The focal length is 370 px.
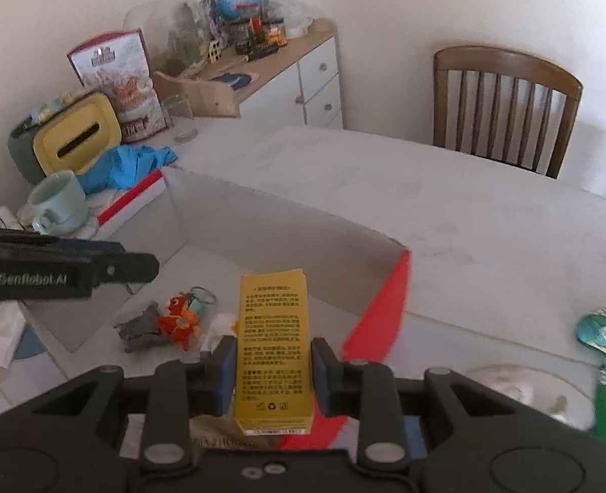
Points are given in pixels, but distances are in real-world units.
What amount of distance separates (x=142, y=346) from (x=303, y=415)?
0.272 meters

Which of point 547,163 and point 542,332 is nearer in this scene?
point 542,332

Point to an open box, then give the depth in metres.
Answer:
(377, 318), 0.226 metres

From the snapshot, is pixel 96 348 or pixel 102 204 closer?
pixel 96 348

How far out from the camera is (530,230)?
0.386m

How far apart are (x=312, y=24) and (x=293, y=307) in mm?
1119

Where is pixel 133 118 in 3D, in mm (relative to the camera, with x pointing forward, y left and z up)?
(621, 314, 243)

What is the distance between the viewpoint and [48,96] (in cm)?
59.0

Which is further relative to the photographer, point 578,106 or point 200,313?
point 578,106

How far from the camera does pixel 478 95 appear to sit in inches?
36.66

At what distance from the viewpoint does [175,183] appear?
0.370 m

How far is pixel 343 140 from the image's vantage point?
0.559 meters

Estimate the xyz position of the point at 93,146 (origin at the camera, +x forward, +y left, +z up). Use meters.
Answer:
(0.564, 0.364, 0.178)

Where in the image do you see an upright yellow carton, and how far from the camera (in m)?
(272, 353), 0.120 m

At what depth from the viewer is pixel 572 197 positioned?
0.416m

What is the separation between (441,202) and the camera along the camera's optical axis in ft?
1.426

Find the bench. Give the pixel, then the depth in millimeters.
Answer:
[460, 197], 437 millimeters

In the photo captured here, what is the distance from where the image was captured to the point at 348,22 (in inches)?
39.05

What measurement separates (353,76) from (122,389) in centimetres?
121.2

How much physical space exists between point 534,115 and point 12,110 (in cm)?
129.3
